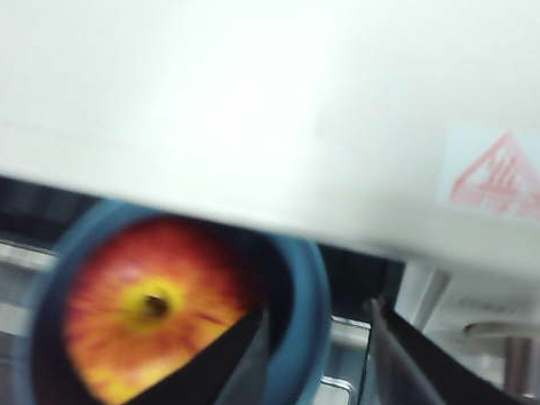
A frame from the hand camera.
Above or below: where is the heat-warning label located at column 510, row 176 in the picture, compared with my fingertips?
The heat-warning label located at column 510, row 176 appears above the fingertips in the picture.
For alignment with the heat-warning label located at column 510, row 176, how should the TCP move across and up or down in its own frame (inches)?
You'd move 1.7in to the right and 1.4in up.
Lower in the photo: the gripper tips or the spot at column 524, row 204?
The gripper tips are lower in the photo.
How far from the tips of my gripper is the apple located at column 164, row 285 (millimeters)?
It measures 81mm.
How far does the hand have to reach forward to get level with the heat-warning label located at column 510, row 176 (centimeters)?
1.6cm in the pointing direction.
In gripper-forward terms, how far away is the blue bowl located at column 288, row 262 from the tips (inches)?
About 2.5in along the axis.
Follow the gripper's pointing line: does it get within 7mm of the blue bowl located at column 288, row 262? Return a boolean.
False
